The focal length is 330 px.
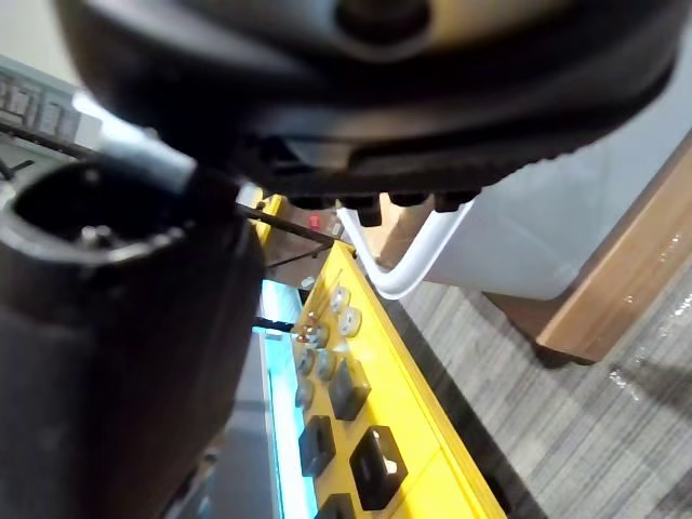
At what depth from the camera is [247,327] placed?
0.07m

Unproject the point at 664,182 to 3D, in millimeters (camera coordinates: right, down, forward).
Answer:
(416, -116, 434)

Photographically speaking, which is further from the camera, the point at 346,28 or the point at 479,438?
the point at 479,438

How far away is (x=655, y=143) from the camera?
39.6 cm

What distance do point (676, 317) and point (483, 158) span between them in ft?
2.35

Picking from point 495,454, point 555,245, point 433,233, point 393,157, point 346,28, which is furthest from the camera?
point 495,454

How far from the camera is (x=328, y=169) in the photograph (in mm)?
64

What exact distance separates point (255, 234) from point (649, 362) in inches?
29.32

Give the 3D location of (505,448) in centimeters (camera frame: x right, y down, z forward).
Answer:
(32.8, 39.9, 72.0)

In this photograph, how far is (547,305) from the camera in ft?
1.75

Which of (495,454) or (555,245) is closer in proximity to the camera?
(555,245)

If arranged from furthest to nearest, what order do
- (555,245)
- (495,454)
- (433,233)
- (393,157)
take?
(495,454) > (555,245) > (433,233) > (393,157)

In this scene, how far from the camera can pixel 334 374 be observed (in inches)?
35.66

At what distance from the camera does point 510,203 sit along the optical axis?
0.36m

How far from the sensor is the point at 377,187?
72 millimetres

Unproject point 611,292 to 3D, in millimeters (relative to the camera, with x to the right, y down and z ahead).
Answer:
(422, 41, 540)

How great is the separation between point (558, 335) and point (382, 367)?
0.41 metres

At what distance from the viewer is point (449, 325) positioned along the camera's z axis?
0.95m

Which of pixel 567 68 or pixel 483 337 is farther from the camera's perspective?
pixel 483 337

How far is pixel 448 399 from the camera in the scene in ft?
2.88

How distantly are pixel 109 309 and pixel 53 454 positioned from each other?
0.074 feet

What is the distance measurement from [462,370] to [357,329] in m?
0.31

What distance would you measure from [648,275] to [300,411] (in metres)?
0.92
